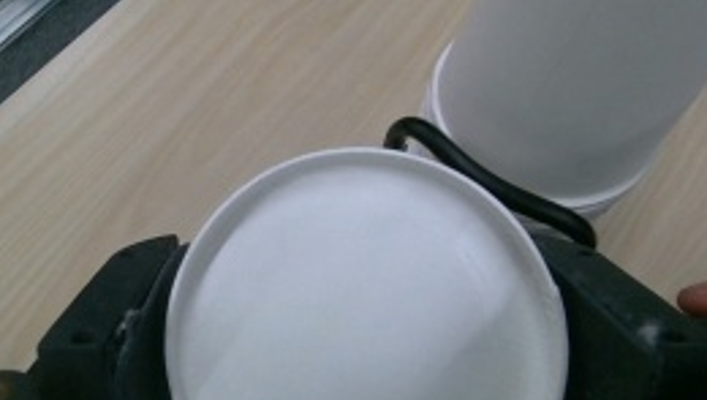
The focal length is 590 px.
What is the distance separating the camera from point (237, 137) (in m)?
0.316

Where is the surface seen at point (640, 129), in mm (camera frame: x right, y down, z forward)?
(75, -18, 164)

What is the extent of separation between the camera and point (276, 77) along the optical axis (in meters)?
0.335

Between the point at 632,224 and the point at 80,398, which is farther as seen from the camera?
the point at 632,224

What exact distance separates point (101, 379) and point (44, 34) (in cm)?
133.8

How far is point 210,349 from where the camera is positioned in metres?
0.081

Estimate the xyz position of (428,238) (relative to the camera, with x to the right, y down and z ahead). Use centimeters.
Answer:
(1.0, 0.5, 8.5)

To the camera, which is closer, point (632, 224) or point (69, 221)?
point (69, 221)

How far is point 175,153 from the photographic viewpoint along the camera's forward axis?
308 mm

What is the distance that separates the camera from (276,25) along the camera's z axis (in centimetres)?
35.2

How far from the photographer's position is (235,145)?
0.313 meters

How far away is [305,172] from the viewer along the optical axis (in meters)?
0.085

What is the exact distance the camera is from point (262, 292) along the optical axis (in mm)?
83

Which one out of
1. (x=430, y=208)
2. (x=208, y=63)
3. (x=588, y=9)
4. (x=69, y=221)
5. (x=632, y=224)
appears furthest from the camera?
(x=208, y=63)

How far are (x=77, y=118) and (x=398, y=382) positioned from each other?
290mm

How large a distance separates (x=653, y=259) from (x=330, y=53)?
202mm
